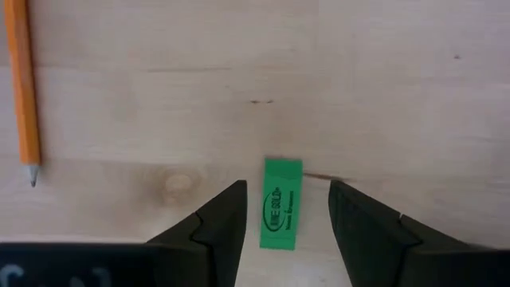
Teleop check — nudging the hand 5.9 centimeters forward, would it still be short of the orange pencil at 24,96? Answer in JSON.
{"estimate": false}

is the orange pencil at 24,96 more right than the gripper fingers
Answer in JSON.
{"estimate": false}

